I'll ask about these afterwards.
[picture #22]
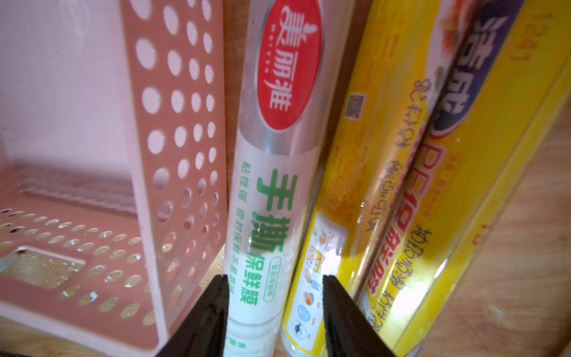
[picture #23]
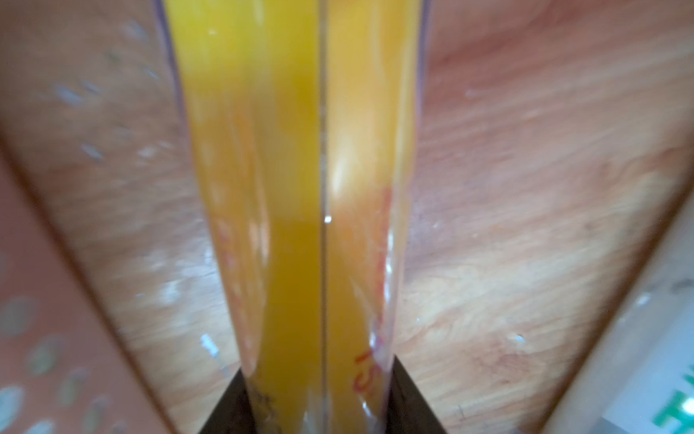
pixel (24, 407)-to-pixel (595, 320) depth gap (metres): 0.076
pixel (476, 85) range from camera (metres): 0.085
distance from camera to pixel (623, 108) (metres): 0.096
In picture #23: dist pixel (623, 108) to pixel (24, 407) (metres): 0.201
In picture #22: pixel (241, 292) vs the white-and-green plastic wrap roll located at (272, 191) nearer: white-and-green plastic wrap roll located at (272, 191)
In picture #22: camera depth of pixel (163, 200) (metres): 0.085
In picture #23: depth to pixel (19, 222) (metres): 0.071
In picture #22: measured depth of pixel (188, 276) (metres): 0.112
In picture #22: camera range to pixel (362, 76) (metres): 0.094
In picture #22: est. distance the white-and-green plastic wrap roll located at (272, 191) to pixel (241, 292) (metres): 0.064
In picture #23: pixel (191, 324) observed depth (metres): 0.105
